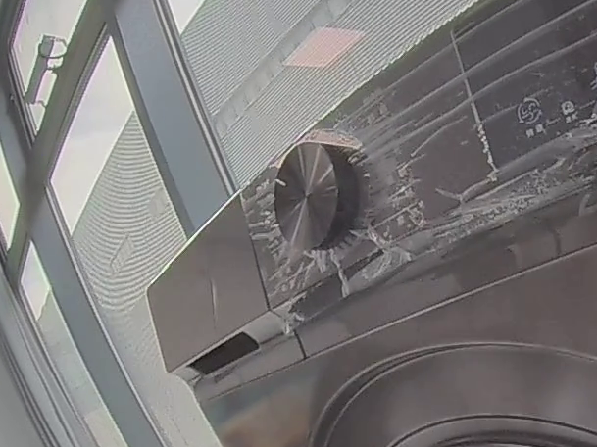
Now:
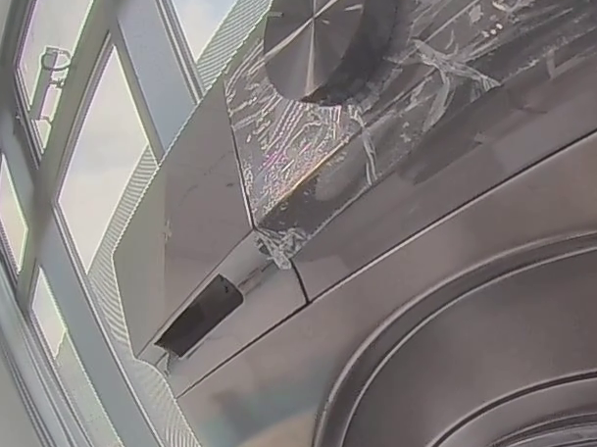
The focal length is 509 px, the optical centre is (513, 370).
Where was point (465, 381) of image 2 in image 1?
[405, 414]
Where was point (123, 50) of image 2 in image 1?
[118, 41]
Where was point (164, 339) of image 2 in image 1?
[196, 363]
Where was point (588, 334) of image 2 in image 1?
[473, 396]
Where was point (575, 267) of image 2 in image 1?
[463, 361]
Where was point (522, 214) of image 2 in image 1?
[432, 330]
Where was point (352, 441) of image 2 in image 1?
[333, 444]
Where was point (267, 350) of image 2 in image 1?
[275, 381]
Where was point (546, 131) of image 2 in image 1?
[443, 289]
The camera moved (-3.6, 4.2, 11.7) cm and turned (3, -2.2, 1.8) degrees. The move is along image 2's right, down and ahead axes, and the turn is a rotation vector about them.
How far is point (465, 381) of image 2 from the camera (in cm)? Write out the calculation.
Match in image 1: (405, 414)
Lens distortion: small
Corrected for the turn = (405, 414) rotated by (-3, 2.2, -1.8) degrees = (427, 444)
Shift in y = 444 - 381 = 63 px
Pixels from centre = 444 - 370 = 74 px
Depth = (focal length × move down - pixels from centre × move ahead) / shift = (509 × 4.2 - 74 × 11.7) / 63 = (2137.8 - 865.8) / 63 = 1272 / 63 = 20.2 cm
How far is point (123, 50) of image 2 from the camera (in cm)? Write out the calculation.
Match in image 1: (118, 41)
Lens distortion: too large to triangulate
Depth ≈ 100.8 cm
